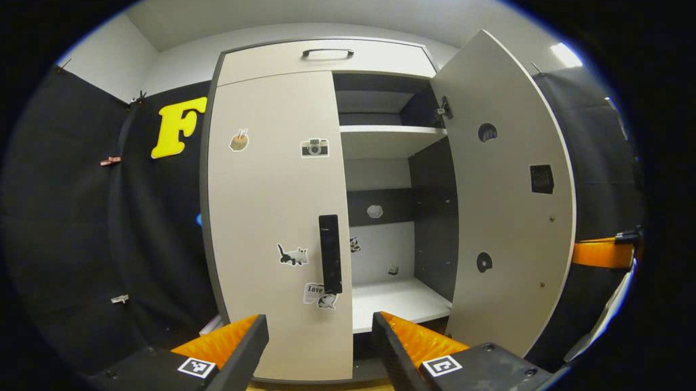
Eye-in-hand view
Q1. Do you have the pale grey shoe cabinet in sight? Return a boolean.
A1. True

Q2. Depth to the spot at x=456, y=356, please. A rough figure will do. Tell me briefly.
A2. 6 centimetres.

